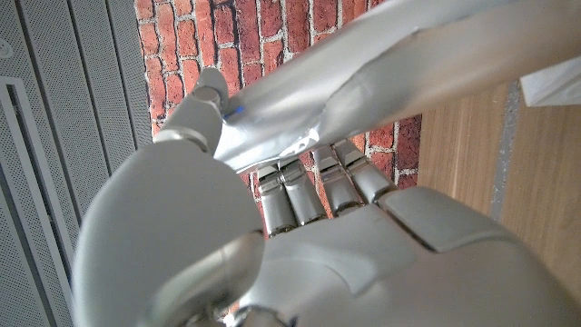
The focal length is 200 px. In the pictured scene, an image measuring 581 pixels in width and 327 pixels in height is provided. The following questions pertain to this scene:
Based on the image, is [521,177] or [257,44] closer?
[521,177]

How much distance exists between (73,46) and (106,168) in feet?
1.978

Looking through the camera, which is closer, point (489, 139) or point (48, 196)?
point (489, 139)

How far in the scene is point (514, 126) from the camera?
0.235 m

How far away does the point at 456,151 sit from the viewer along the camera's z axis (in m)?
0.352

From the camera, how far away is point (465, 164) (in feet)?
1.069

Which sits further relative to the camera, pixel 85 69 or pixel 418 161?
pixel 85 69

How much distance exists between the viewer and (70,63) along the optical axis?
3.431 feet

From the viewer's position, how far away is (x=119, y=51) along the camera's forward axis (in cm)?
128.3

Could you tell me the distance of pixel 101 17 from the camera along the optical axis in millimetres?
1190

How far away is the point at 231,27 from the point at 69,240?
1.255 meters

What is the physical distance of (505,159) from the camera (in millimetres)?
248

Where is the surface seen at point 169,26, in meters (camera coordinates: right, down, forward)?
(-0.361, -0.403, 0.624)

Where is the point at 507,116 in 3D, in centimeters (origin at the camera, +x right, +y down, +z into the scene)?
(26.8, -5.8, 24.4)

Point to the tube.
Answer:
(364, 77)

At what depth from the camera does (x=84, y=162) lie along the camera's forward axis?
3.562 feet

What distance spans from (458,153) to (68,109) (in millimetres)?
1580

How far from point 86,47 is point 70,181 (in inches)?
26.74
